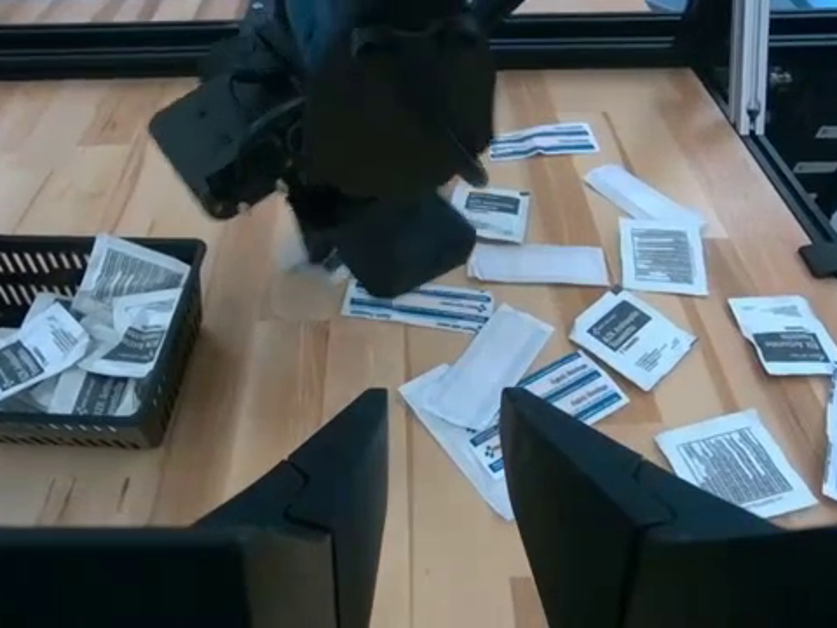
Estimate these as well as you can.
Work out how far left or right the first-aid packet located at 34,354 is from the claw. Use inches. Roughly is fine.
left: 8 inches
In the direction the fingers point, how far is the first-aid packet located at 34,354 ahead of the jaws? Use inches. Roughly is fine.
6 inches
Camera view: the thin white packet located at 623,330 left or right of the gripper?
right
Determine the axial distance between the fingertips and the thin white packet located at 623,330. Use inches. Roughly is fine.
8 inches
